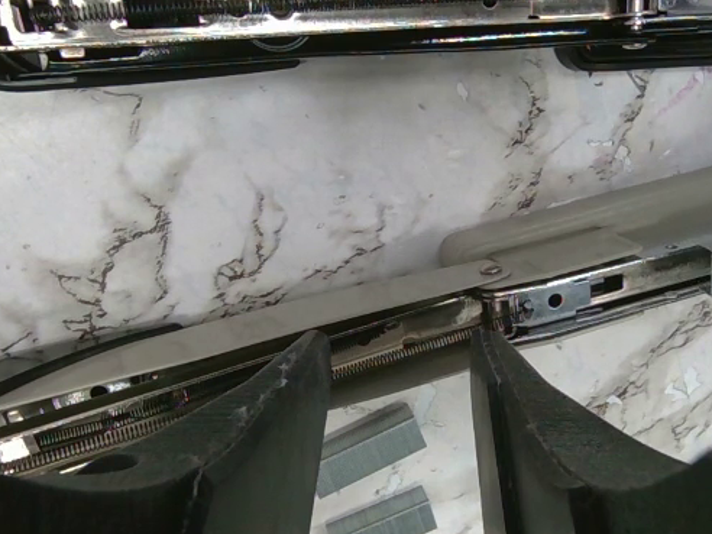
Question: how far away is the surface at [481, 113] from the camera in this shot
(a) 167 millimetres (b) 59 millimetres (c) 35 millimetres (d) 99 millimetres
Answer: (a) 167 millimetres

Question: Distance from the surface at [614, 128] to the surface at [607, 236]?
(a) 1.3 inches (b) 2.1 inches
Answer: (a) 1.3 inches

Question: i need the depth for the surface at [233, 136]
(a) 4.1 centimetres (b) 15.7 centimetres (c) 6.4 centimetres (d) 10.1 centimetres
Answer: (b) 15.7 centimetres

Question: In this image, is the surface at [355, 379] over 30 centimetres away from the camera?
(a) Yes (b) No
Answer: (b) No

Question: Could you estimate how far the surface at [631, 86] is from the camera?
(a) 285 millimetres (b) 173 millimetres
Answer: (b) 173 millimetres

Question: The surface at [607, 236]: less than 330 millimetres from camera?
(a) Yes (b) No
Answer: (a) Yes

